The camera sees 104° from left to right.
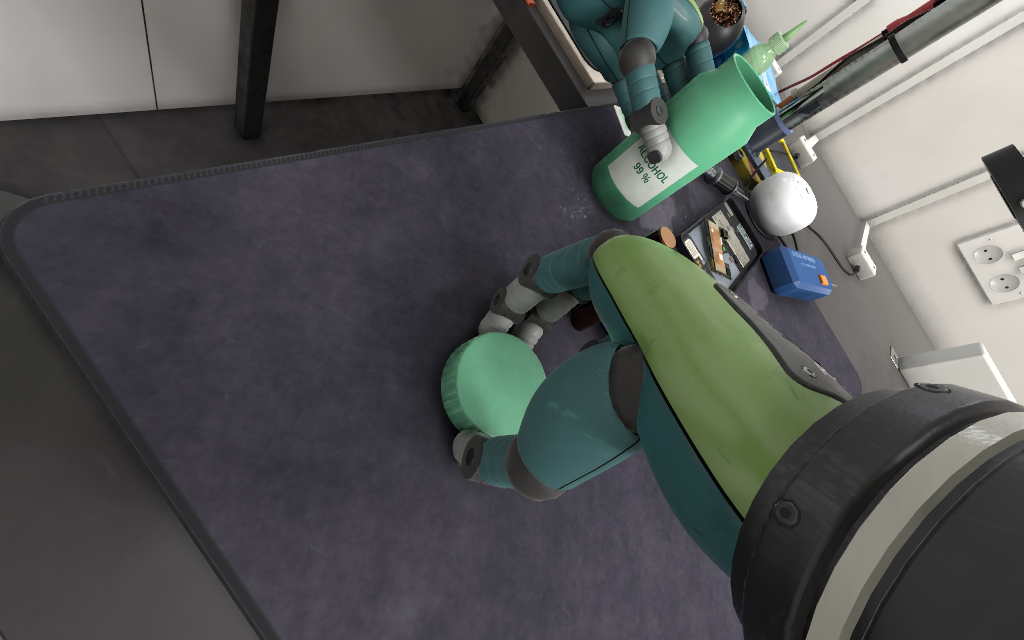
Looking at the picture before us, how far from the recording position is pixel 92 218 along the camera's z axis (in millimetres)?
137

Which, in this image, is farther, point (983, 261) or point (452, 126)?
point (452, 126)

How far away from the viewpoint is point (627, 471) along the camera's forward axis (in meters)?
0.24

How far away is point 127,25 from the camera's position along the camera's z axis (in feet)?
2.24

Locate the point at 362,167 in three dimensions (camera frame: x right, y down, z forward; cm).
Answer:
(-7.5, -7.7, 20.4)

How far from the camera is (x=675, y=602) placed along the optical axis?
8.95 inches

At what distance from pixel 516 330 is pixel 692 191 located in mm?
320

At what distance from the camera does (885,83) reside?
791 millimetres

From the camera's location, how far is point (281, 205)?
17.4 cm

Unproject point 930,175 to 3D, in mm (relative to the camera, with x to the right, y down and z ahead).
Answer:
(833, -288, 805)

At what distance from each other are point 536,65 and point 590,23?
0.11m

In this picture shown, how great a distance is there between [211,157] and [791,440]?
3.742ft

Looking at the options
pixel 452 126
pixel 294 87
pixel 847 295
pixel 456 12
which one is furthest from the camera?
pixel 452 126

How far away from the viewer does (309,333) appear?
0.16 metres

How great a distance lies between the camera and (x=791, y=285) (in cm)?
44.0

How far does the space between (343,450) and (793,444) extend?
14.7 centimetres

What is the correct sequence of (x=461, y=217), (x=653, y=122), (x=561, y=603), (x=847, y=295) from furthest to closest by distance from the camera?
1. (x=847, y=295)
2. (x=653, y=122)
3. (x=461, y=217)
4. (x=561, y=603)

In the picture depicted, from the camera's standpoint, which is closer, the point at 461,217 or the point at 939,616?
the point at 939,616

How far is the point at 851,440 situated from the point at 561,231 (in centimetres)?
23.5

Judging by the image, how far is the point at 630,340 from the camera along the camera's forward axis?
101 millimetres

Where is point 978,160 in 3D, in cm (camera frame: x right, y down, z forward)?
(87.5, -29.9, 75.8)

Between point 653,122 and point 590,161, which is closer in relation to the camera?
point 653,122

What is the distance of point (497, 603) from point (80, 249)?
0.658 ft
